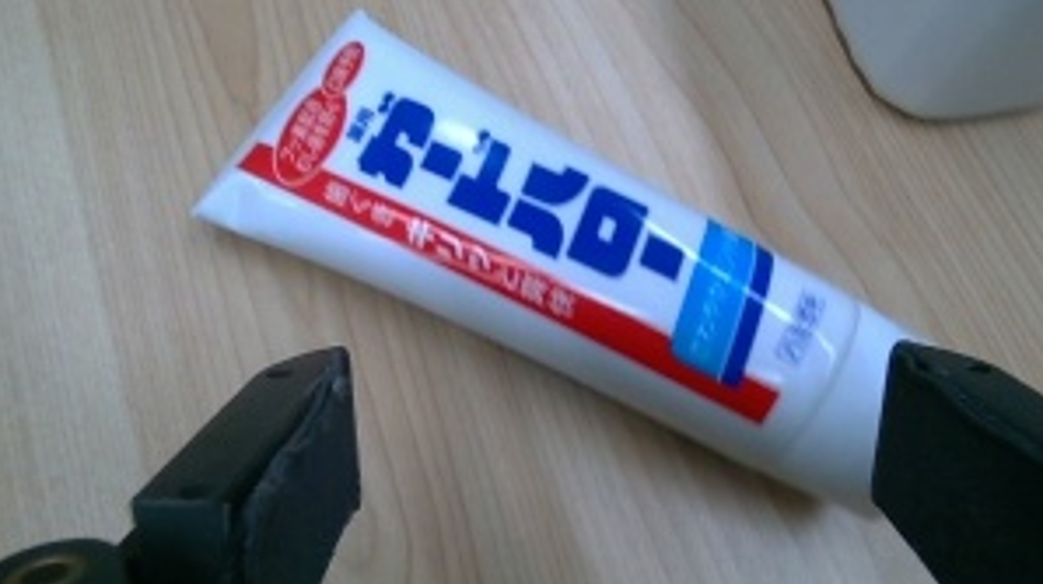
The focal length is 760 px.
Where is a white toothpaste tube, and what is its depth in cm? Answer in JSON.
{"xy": [397, 176], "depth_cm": 15.1}
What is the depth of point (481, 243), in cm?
14.5
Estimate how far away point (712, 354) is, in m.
0.14
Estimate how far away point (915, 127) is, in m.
0.20
